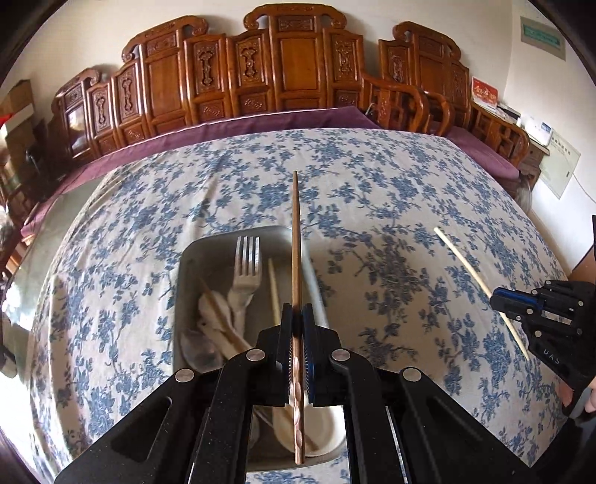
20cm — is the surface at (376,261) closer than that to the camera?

nope

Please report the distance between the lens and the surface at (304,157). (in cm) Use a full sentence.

In camera coordinates, the surface at (304,157) has a depth of 42.8cm.

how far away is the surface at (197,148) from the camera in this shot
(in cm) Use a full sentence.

Relative to the camera, the surface at (197,148) sits at a depth of 48.7cm.

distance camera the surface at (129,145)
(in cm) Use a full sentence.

The surface at (129,145) sits 92.2cm from the camera.

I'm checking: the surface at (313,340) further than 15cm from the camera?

nope

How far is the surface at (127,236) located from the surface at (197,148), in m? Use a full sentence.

The straight-line distance between the surface at (127,236) and the surface at (197,148) is 0.298m.

